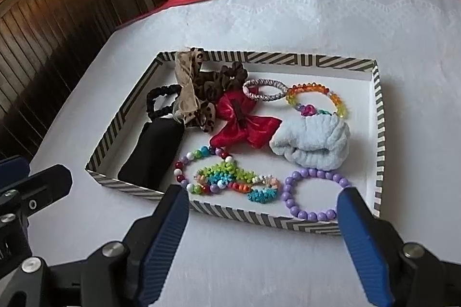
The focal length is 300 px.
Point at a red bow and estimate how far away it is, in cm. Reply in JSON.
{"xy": [234, 106], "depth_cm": 36.5}
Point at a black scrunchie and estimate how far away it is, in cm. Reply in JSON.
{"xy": [172, 88], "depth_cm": 42.1}
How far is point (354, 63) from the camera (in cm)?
37.9
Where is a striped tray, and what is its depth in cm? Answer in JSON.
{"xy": [261, 62], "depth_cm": 41.9}
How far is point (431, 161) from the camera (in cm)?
29.5
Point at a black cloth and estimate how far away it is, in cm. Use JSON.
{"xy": [151, 158], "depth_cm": 31.1}
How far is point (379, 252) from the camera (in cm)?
7.6
